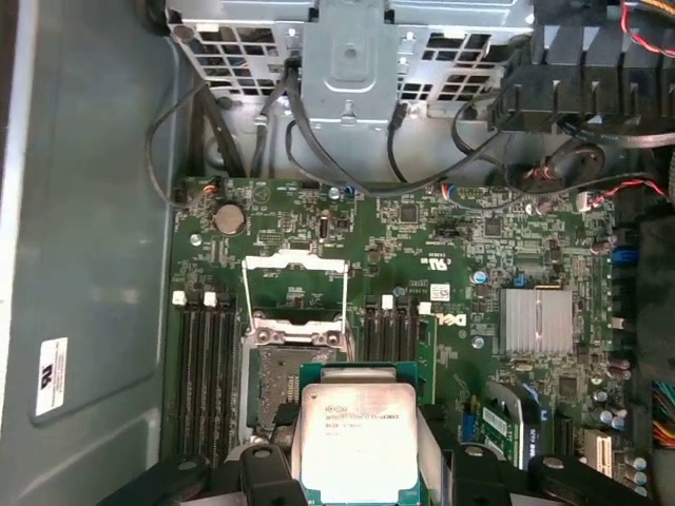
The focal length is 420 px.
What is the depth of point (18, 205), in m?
0.14
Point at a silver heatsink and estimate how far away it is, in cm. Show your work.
Position in the image: (536, 318)
Edge pixels: (501, 322), (572, 322)
Span in pixels = 572 - 501 = 71 px
Actual span: about 4.6 cm
Depth = focal length * actual span / span in pixels = 420 * 4.6 / 71 = 27.2 cm
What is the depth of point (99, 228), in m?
0.21
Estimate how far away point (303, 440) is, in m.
0.15
